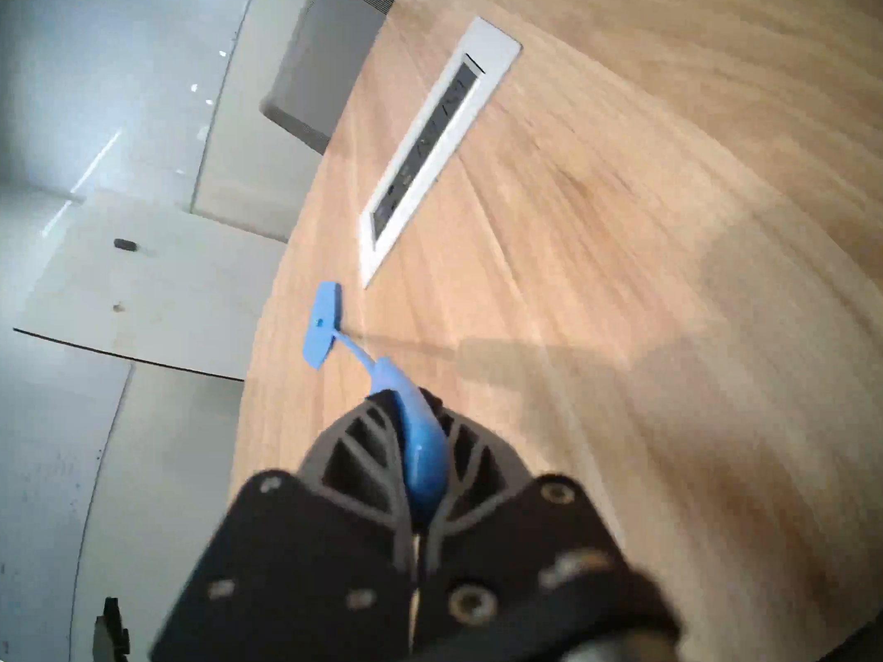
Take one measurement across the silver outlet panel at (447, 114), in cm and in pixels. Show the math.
Real span ≈ 24.9 cm
Edges: (359, 256), (500, 29)
Span in pixels = √((500 - 359)² + (256 - 29)²) = 267 px
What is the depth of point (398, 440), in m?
0.100
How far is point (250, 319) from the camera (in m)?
2.466
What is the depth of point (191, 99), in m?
2.352
